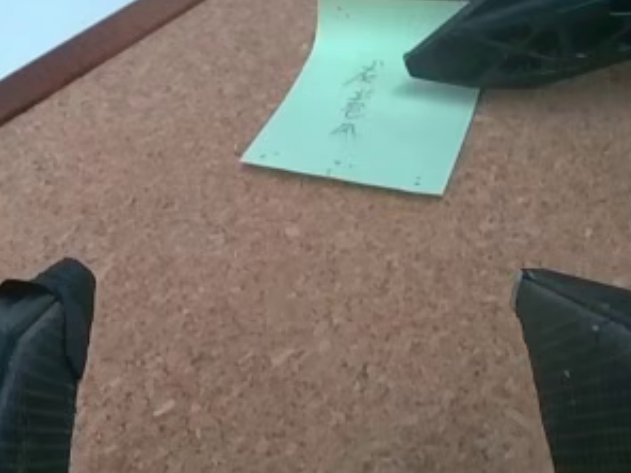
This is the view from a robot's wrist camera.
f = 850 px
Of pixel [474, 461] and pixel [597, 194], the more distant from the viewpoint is pixel [597, 194].
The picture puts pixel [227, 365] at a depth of 168 millimeters.
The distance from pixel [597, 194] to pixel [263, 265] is 78 millimeters.
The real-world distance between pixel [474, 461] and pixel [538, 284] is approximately 52 millimeters.
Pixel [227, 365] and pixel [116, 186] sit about 66 millimeters from each other.
